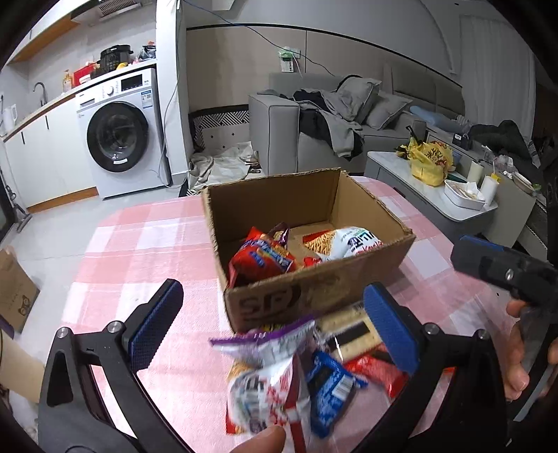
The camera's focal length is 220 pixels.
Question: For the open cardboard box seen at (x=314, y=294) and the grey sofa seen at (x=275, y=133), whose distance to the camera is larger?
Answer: The grey sofa

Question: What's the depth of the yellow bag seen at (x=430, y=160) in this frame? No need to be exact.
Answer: ~92 cm

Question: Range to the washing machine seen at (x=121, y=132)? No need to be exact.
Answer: ~125 cm

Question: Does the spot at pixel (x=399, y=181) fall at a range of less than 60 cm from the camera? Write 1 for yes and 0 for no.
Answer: 0

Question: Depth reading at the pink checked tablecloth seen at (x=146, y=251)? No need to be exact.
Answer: ~36 cm

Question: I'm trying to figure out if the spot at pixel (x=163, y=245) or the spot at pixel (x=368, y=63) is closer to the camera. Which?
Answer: The spot at pixel (x=163, y=245)

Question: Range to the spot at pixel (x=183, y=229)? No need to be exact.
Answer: ~42 cm

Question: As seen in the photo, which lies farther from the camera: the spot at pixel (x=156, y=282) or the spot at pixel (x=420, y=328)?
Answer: The spot at pixel (x=156, y=282)

